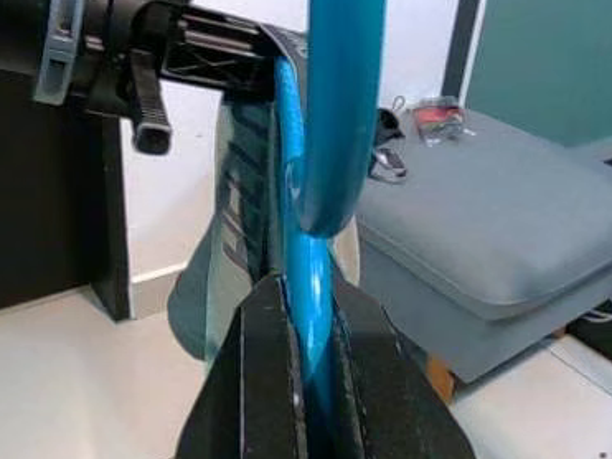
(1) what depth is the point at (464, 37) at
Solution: Approximately 58.2 in.
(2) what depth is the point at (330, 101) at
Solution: Approximately 2.5 in.
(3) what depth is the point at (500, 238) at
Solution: Approximately 40.5 in.
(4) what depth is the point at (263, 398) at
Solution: Approximately 2.8 in.
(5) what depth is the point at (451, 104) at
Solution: Approximately 57.6 in.
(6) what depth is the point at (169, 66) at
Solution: Approximately 9.6 in.
